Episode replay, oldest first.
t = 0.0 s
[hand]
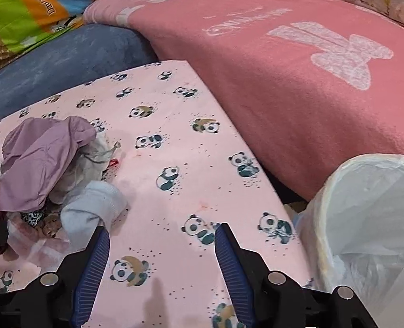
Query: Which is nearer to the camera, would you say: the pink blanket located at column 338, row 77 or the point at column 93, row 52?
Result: the pink blanket located at column 338, row 77
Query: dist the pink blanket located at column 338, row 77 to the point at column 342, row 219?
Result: 20.6 cm
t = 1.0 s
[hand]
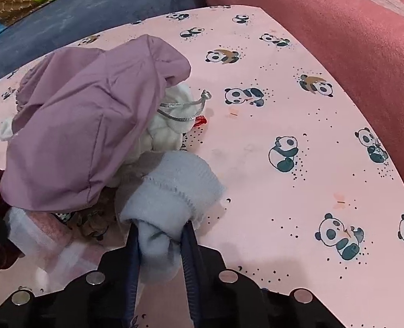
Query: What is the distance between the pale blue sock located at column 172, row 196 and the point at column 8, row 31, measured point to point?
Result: 82.6 cm
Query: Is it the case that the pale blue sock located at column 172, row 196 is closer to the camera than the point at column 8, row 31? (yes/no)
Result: yes
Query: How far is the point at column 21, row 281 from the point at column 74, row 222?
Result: 7.1 cm
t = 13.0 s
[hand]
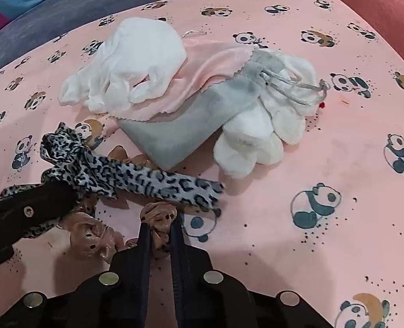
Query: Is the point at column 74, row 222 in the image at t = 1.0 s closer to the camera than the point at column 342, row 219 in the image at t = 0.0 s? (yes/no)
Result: yes
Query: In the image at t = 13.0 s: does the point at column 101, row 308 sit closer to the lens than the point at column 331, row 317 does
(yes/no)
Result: yes
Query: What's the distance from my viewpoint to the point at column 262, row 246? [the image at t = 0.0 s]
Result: 20.9 cm
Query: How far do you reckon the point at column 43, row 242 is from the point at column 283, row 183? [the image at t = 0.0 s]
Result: 41.6 cm
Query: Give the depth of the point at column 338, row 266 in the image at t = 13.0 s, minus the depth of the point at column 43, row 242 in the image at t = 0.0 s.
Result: -11.0 cm
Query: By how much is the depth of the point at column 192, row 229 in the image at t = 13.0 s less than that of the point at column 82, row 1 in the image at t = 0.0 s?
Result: 62.8 cm
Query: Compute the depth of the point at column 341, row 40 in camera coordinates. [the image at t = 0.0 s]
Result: 39.7 cm
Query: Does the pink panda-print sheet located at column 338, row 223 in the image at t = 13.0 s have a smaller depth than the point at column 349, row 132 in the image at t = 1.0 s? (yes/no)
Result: yes
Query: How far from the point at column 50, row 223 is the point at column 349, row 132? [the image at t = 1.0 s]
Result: 23.6 cm
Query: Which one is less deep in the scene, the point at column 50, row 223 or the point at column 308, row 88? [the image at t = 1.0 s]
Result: the point at column 50, row 223
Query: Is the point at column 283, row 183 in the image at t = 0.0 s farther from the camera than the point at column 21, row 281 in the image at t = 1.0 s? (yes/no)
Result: yes
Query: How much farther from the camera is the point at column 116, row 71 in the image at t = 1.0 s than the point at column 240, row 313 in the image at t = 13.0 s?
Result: 3.4 cm
